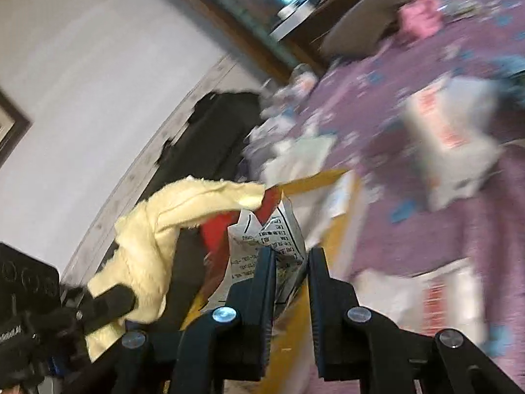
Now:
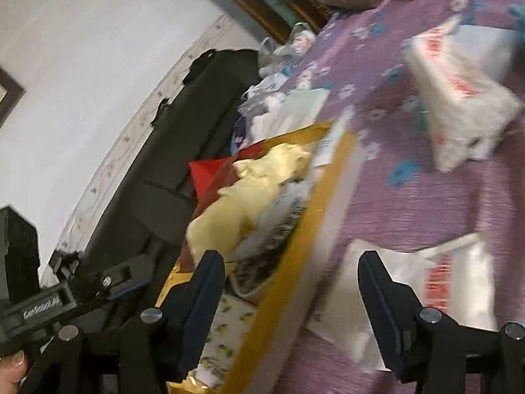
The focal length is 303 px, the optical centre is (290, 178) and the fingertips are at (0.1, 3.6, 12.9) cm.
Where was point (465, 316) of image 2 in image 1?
[456, 323]
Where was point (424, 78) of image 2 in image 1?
[419, 131]
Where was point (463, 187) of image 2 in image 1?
[453, 222]
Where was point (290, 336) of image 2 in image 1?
[311, 354]
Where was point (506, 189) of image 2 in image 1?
[490, 221]
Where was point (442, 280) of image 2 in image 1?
[438, 297]
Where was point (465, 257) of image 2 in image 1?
[456, 278]
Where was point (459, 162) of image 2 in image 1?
[450, 201]
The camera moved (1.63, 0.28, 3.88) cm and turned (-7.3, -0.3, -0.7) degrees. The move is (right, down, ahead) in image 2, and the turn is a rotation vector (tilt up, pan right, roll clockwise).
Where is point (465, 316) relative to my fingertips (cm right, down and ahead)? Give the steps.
Match in image 1: (456, 323)
Lens distortion: too large to triangulate
Depth by eye ~ 12.1 cm
Right of the camera ~ 8.7 cm
Down from the camera ~ 6.9 cm
From the fingertips = (right, down, depth) - fingertips = (8.7, 6.9, 12.1) - (0.1, 3.6, 12.9) = (8.6, 3.3, -0.8) cm
Would the fingertips close on that exact spot? no
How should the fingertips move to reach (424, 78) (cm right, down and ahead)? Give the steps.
Match in image 1: (419, 131)
Lens distortion: too large to triangulate
Depth by eye ~ 18.7 cm
Right of the camera ~ 9.3 cm
Down from the camera ~ -6.9 cm
From the fingertips = (right, down, depth) - fingertips = (9.3, -6.9, 18.7) - (0.1, 3.6, 12.9) = (9.2, -10.5, 5.8) cm
Would the fingertips close on that exact spot? no
